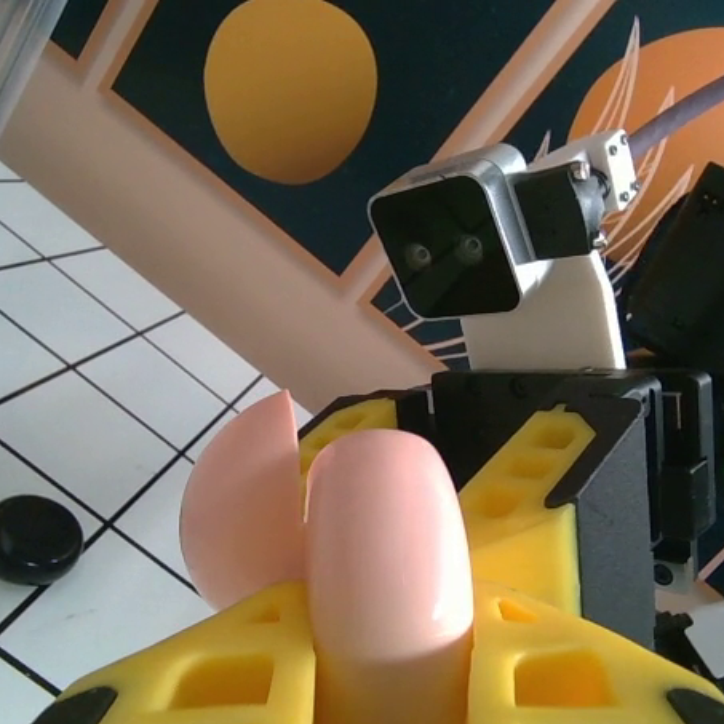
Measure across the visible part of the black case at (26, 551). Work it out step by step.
Physical size: about 4.6 cm
Endpoints: (18, 584), (40, 495)
Apparent size = sqrt((40 - 18)^2 + (584 - 495)^2) = 92 px
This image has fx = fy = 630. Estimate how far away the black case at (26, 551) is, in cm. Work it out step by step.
Distance = focal length * physical size / apparent size = 630 * 4.6 / 92 = 31.5 cm
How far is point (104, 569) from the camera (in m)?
0.344
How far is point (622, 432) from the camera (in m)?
0.133
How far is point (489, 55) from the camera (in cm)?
59.4
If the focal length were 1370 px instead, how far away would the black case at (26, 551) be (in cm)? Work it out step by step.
Distance = focal length * physical size / apparent size = 1370 * 4.6 / 92 = 68.5 cm
